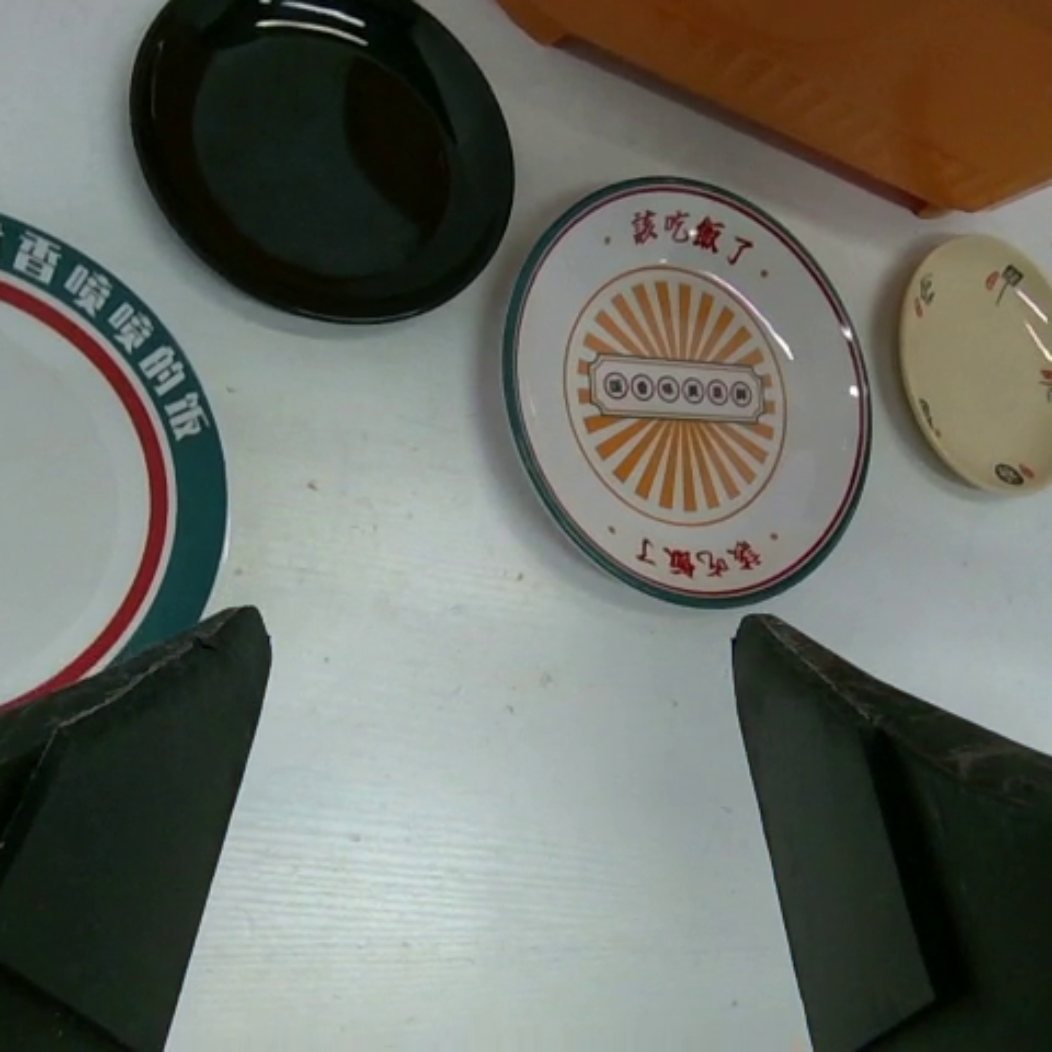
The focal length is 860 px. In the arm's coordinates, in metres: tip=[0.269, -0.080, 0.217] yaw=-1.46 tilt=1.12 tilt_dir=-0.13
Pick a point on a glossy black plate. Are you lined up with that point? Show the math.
Glossy black plate: at (325, 150)
Where the gripper would land if it went straight down: (286, 663)
Gap right in the image ≈ 0.001 m
Gap up in the image ≈ 0.204 m
Image right, in the arm's axes = (cos(yaw), sin(yaw)) = (cos(-1.46), sin(-1.46)) = (0.111, -0.994)
Image up, in the arm's axes = (-sin(yaw), cos(yaw)) = (0.994, 0.111)
Move = gap right × image right + gap up × image up = 0.001 × (0.111, -0.994) + 0.204 × (0.994, 0.111) = (0.203, 0.022) m
Target = tip + move = (0.269, -0.080) + (0.203, 0.022) = (0.472, -0.058) m
Distance to move = √(0.203² + 0.022²) = 0.204 m
Lined up (within 0.02 m)? 0.204 ≥ 0.02, so no
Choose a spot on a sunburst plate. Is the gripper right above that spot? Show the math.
Sunburst plate: at (689, 391)
Where the gripper would land if it went straight down: (286, 663)
Gap right in the image ≈ 0.180 m
Gap up in the image ≈ 0.133 m
Image right, in the arm's axes = (cos(yaw), sin(yaw)) = (cos(-1.46), sin(-1.46)) = (0.111, -0.994)
Image up, in the arm's axes = (-sin(yaw), cos(yaw)) = (0.994, 0.111)
Move = gap right × image right + gap up × image up = 0.180 × (0.111, -0.994) + 0.133 × (0.994, 0.111) = (0.152, -0.164) m
Target = tip + move = (0.269, -0.080) + (0.152, -0.164) = (0.421, -0.244) m
Distance to move = √(0.152² + (-0.164)²) = 0.224 m
Lined up (within 0.02 m)? 0.224 ≥ 0.02, so no
